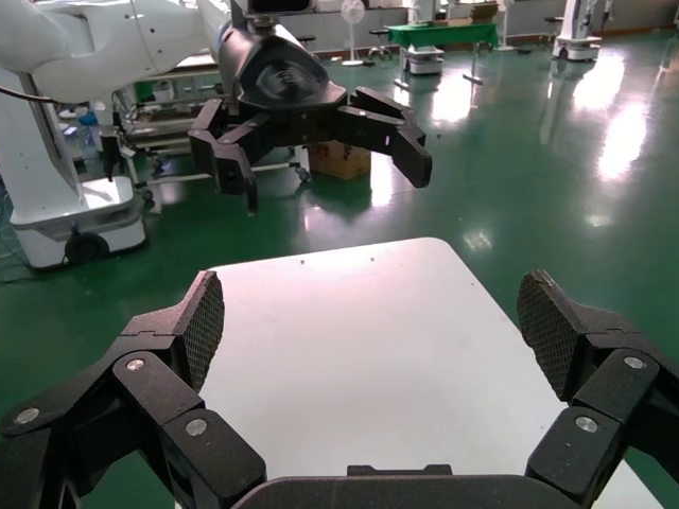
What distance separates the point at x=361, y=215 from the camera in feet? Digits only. 8.5
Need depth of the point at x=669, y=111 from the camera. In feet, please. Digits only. 13.7
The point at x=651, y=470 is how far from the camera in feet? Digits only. 4.0
